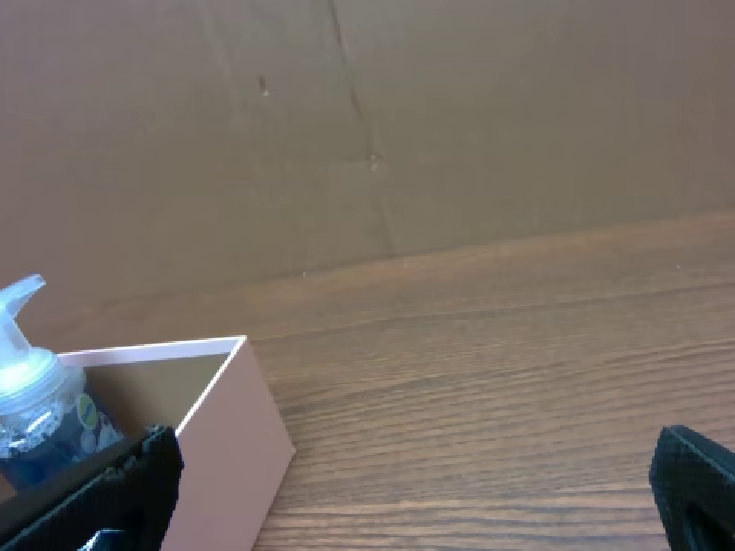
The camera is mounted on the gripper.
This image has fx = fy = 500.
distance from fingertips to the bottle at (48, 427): 11.4 inches.
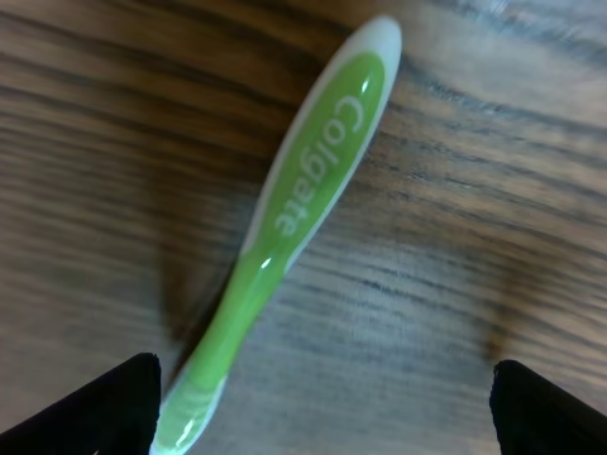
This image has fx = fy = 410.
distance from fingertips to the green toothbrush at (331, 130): 2.2 inches.
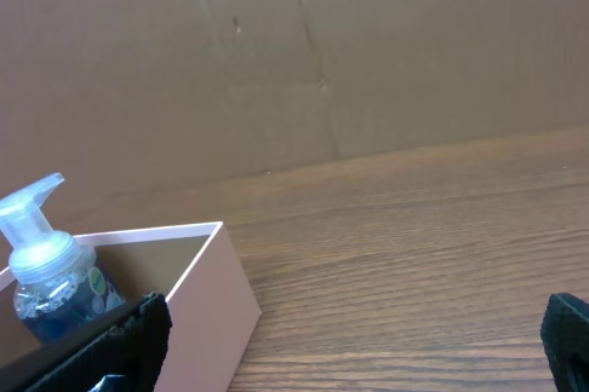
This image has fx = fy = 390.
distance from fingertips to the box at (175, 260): 11.8 inches.
